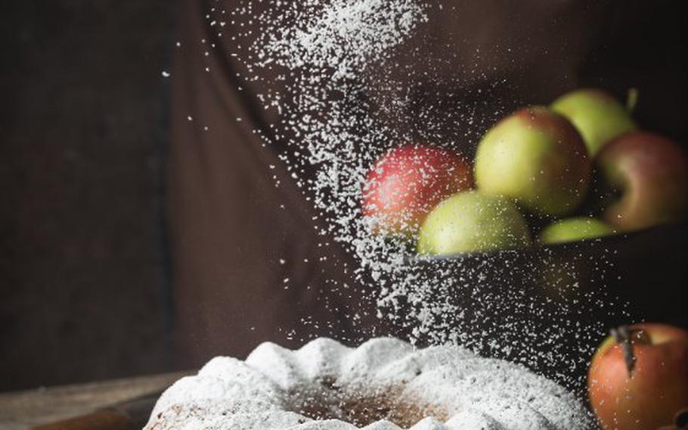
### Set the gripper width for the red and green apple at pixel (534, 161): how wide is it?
The red and green apple at pixel (534, 161) has a width of 0.070 m.

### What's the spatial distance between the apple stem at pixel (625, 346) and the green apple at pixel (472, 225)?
The 3D distance between the apple stem at pixel (625, 346) and the green apple at pixel (472, 225) comes to 0.117 m.

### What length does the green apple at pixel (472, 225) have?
Lengthwise, the green apple at pixel (472, 225) comes in at around 0.065 m.

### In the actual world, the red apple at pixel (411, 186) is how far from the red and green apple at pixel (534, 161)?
The distance separating the red apple at pixel (411, 186) and the red and green apple at pixel (534, 161) is roughly 0.078 m.

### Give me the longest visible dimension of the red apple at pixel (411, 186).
Judging from the image, the red apple at pixel (411, 186) is about 0.071 m long.

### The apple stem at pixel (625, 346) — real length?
In real life, the apple stem at pixel (625, 346) is about 0.031 m long.

